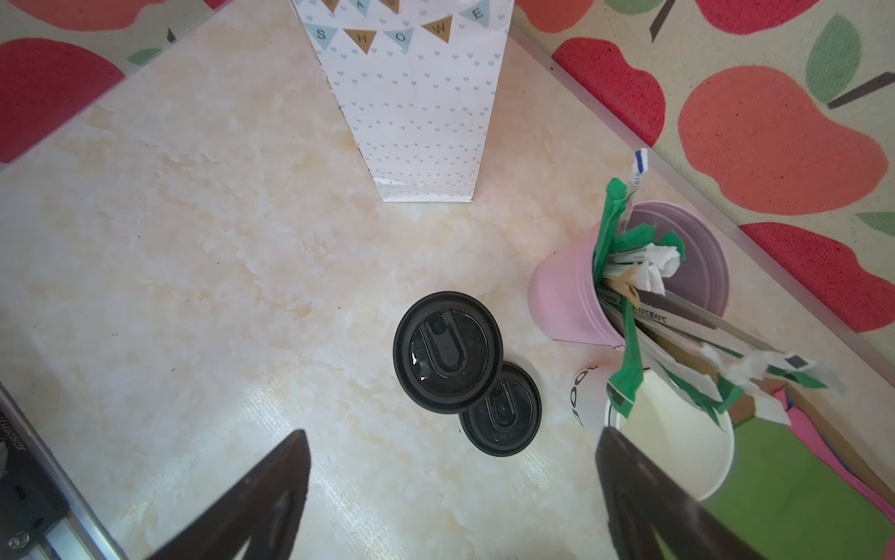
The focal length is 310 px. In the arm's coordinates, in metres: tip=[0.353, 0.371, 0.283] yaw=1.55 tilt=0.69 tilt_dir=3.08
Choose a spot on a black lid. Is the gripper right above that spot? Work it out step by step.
Black lid: pixel (449, 346)
Spot straight below the gripper: (441, 382)
Error right in the image ≈ 0.005 m
Error up in the image ≈ 0.025 m
Image right, in the arm's axes = (cos(yaw), sin(yaw)) = (cos(1.55), sin(1.55)) = (0.021, 1.000)
Image up, in the arm's axes = (-sin(yaw), cos(yaw)) = (-1.000, 0.021)
Move = error right · image right + error up · image up = 0.005 · (0.021, 1.000) + 0.025 · (-1.000, 0.021) = (-0.025, 0.006) m
Goal = tip + move = (0.353, 0.371) + (-0.025, 0.006) = (0.328, 0.377) m
Length of the move = √((-0.025)² + 0.006²) = 0.026 m
Lined up (within 0.02 m)? 0.026 ≥ 0.02, so no
